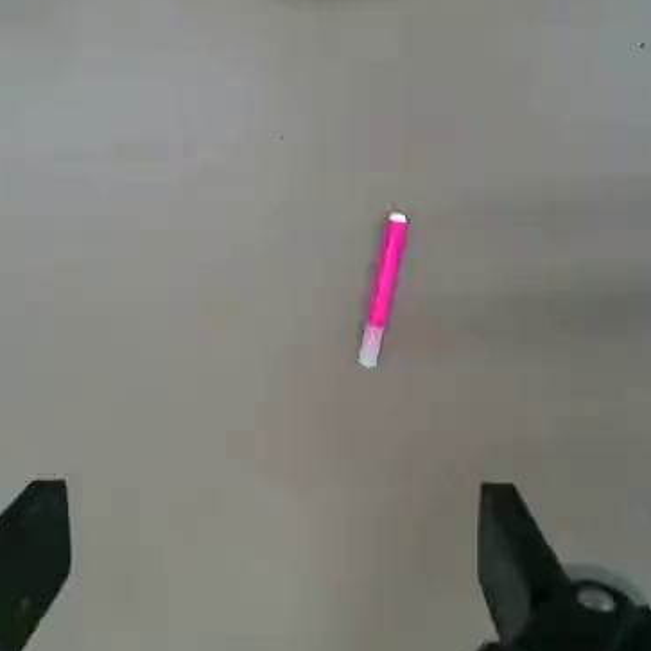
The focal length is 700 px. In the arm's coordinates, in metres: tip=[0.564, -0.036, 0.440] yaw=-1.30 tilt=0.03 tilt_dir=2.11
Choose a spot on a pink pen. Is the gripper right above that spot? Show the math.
Pink pen: at (397, 223)
Spot straight below the gripper: (327, 258)
Error right in the image ~ 0.057 m
Error up in the image ~ 0.031 m
Image right, in the arm's axes = (cos(yaw), sin(yaw)) = (cos(-1.30), sin(-1.30)) = (0.267, -0.964)
Image up, in the arm's axes = (-sin(yaw), cos(yaw)) = (0.964, 0.267)
Move = error right * image right + error up * image up = 0.057 * (0.267, -0.964) + 0.031 * (0.964, 0.267) = (0.045, -0.047) m
Goal = tip + move = (0.564, -0.036) + (0.045, -0.047) = (0.609, -0.083) m
Length of the move = sqrt(0.045**2 + (-0.047)**2) = 0.065 m
Lined up (within 0.02 m)? 0.065 >= 0.02, so no
